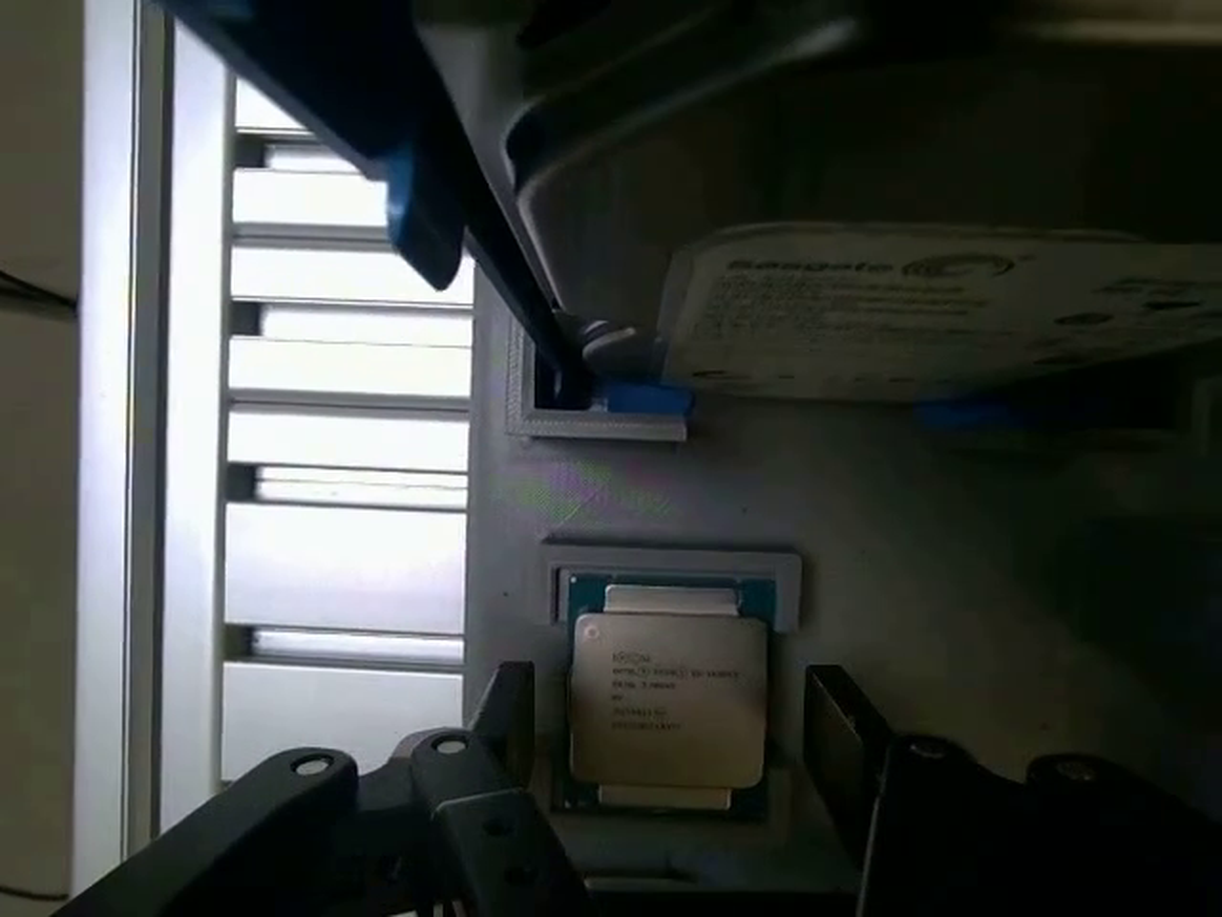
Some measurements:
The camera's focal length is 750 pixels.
Could you tell me how far apart the small square silver-topped cpu @ (669, 698) and the grey moulded holder @ (669, 566) really are? Round it.
about 3 cm
Am I right that the small square silver-topped cpu is wider than 1.7 cm? True or false?
true
What is the distance between the camera and the small square silver-topped cpu? Round it.
about 16 cm
